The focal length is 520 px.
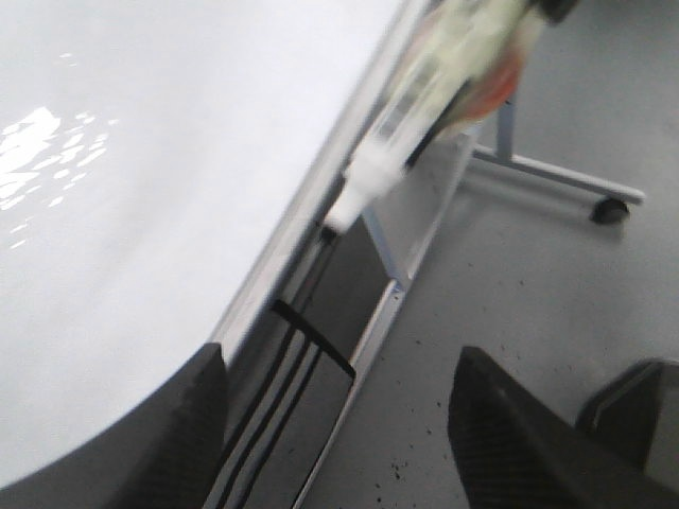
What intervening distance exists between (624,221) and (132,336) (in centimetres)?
112.4

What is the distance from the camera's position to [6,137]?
0.253 metres

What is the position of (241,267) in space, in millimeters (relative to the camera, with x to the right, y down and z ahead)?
(-61, 21, 325)

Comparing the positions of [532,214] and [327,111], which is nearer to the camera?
[327,111]

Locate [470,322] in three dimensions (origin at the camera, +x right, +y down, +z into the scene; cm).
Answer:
(27.8, 19.1, 111.8)

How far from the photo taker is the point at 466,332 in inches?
43.74

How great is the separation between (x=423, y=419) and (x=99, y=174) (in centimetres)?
91.9

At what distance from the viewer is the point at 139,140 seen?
0.943 ft

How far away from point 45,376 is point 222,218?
123 millimetres

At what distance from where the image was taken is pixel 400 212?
626 millimetres

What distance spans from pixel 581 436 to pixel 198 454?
64mm

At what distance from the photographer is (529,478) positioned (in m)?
0.075

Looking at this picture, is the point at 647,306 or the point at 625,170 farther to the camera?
the point at 625,170

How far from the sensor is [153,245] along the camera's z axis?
294 millimetres

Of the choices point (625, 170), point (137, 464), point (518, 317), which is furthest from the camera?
point (625, 170)

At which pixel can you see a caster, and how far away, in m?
[610, 209], 1.132 m

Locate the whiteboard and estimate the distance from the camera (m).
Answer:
(128, 211), 0.286 m

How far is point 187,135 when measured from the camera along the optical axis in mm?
303

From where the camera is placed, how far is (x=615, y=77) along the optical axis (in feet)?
4.255
